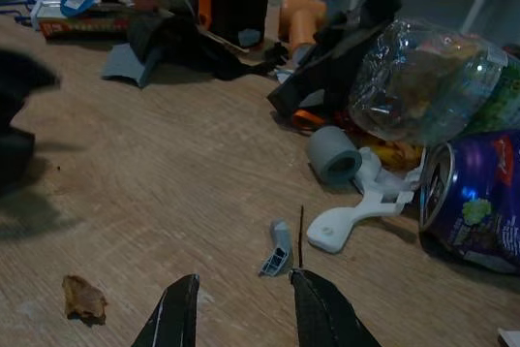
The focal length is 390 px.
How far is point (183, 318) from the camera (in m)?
0.085
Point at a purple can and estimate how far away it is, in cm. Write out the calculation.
Location: (474, 173)
Edge pixels: (472, 135), (472, 262)
Size in the image = 262 - 135 = 127 px
Real size ~ 7.1 cm
Distance from the camera = focal length * real size / size in the image = 390 * 7.1 / 127 = 21.8 cm
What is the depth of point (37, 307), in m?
0.193
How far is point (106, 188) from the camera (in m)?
0.279
